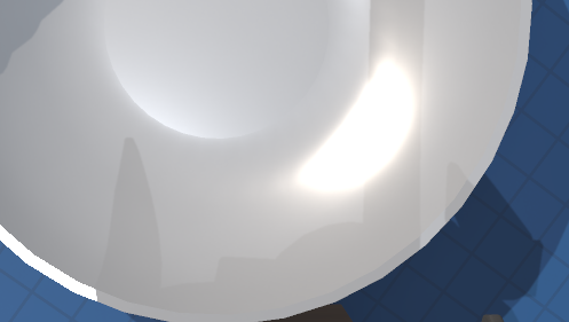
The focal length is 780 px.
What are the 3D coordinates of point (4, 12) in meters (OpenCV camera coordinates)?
(-0.082, -0.043, 0.225)

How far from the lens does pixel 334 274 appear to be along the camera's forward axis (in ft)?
0.725

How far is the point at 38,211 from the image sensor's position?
0.716ft

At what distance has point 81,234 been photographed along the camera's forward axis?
22.2cm

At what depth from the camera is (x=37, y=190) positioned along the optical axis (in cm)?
22.2

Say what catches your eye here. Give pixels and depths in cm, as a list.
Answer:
- bowl [213,85]: 24.3 cm

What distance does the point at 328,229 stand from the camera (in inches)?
9.18

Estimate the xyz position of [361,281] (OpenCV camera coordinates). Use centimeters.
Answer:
(2.1, 3.3, 21.6)

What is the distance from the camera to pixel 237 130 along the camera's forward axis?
24.5 cm

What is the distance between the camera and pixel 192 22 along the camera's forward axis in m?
0.241

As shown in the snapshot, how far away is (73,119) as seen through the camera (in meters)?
0.236
